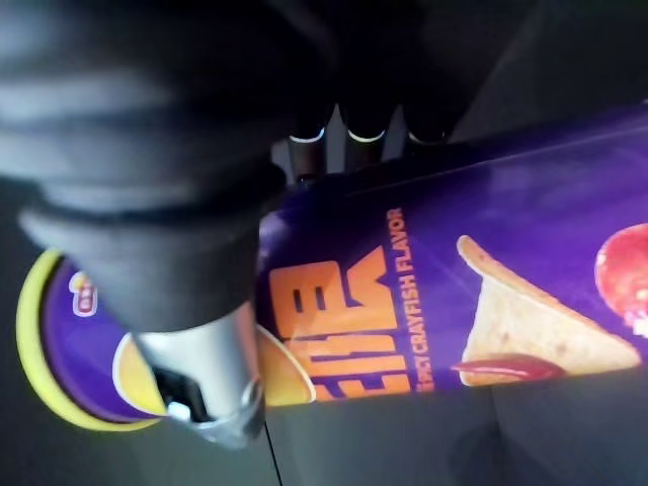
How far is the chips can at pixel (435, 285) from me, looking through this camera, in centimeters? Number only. 8.1
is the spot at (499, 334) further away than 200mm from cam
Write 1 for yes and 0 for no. 0
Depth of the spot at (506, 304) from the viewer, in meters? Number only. 0.080
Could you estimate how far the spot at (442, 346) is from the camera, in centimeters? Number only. 8.3
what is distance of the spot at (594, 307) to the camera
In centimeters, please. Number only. 7.7
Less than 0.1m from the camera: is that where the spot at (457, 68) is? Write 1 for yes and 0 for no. 1
